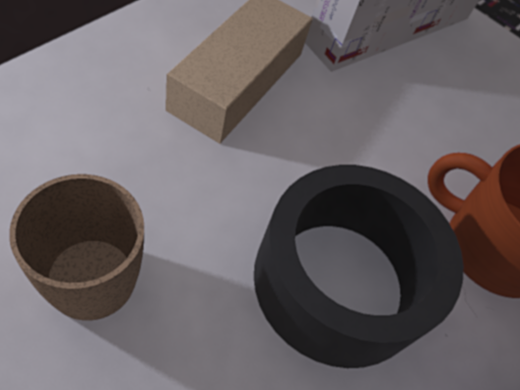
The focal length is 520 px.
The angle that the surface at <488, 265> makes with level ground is 86 degrees.
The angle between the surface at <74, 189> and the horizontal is 88 degrees.
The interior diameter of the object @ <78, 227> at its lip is 2 inches.
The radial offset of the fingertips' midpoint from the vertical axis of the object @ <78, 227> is 5 inches.
